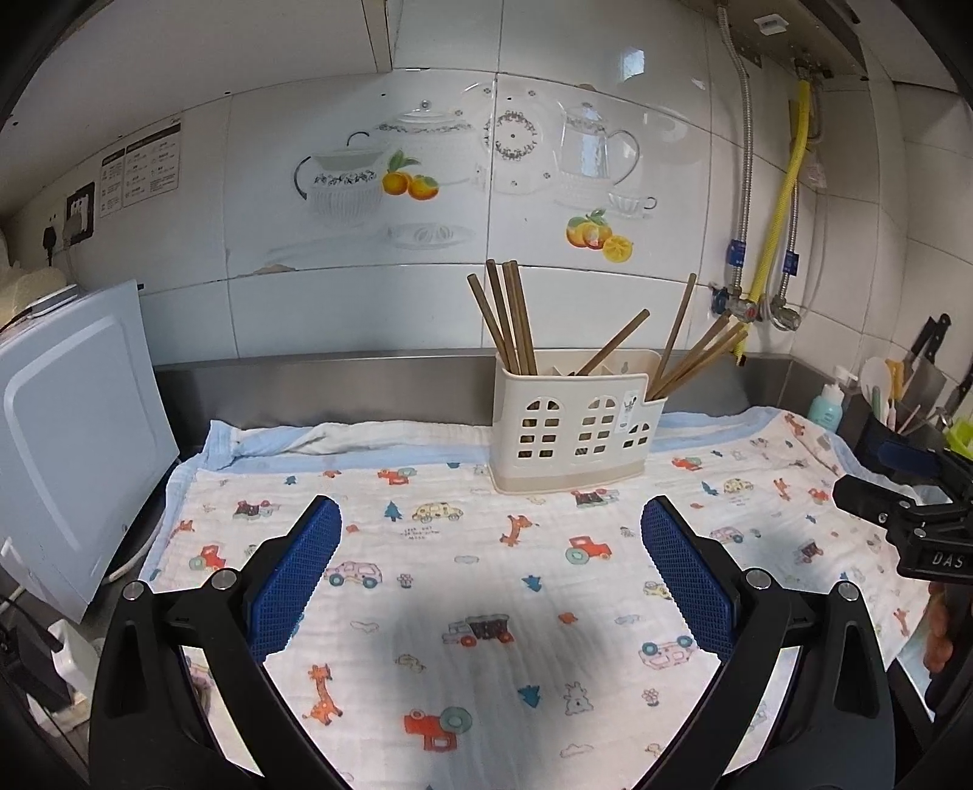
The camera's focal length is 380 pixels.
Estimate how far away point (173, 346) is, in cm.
38.6
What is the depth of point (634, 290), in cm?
48.7
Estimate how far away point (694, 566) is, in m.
0.07
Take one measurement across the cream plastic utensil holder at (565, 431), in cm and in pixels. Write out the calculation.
True span ≈ 15.8 cm
Edges: (575, 350), (578, 489)
Span in the image = √((578 − 575)² + (489 − 350)²) = 139 px
